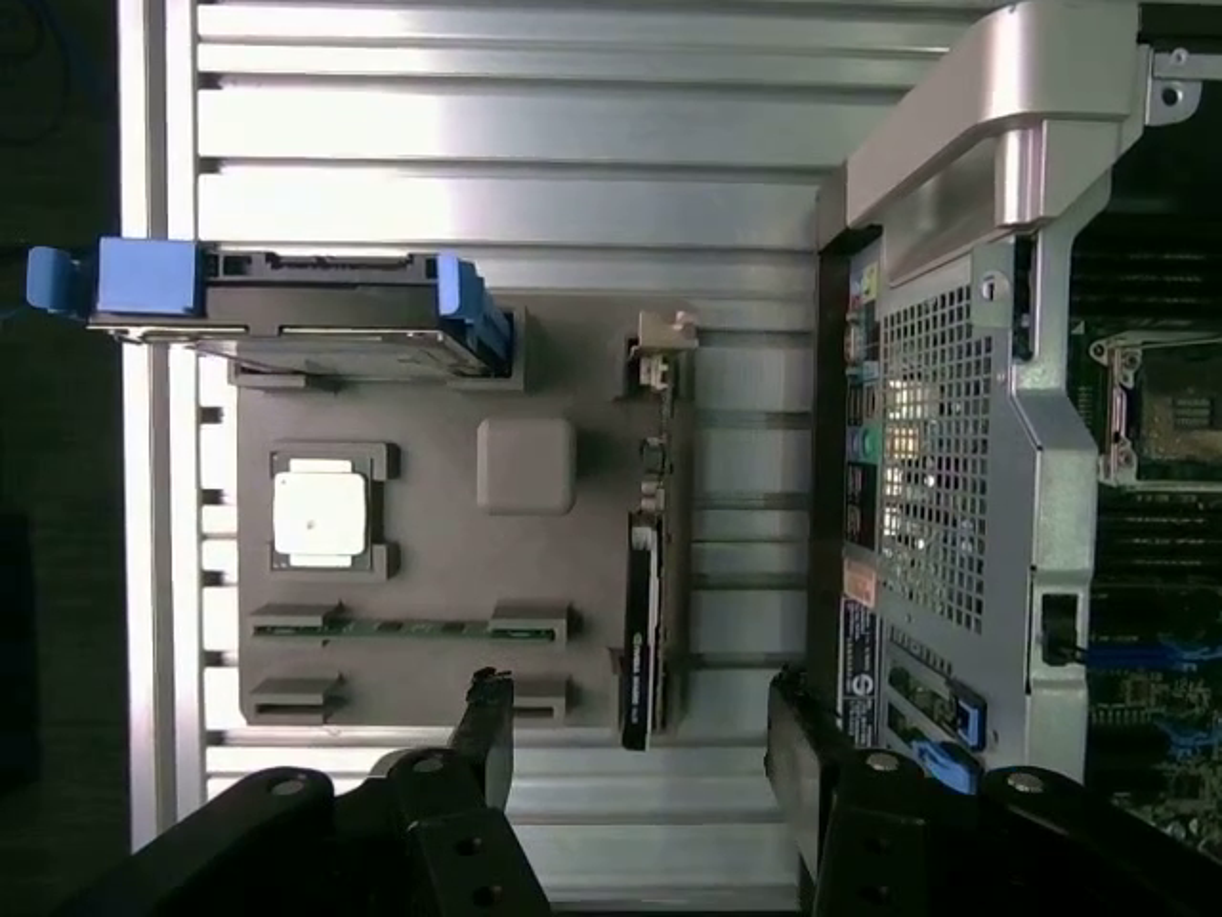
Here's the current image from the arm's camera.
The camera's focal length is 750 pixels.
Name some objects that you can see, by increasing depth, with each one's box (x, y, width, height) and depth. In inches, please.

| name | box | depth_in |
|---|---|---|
| silver computer case | [819, 0, 372, 778] | 9.6 |
| green RAM stick | [254, 621, 302, 21] | 13.5 |

